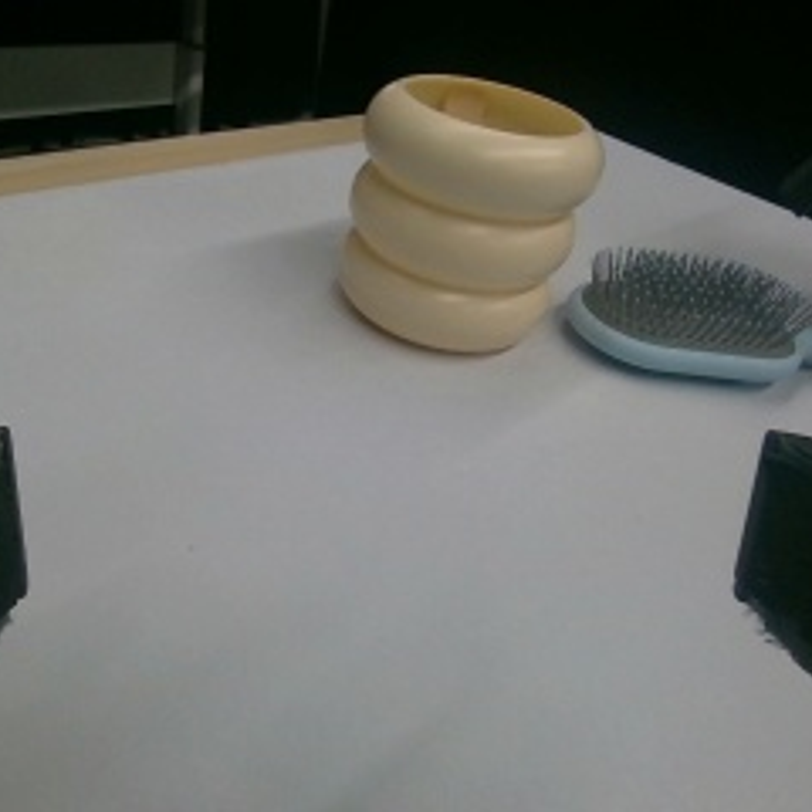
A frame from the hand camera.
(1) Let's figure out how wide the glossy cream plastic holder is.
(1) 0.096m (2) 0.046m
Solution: 1
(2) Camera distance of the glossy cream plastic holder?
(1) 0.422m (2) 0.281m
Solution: 2
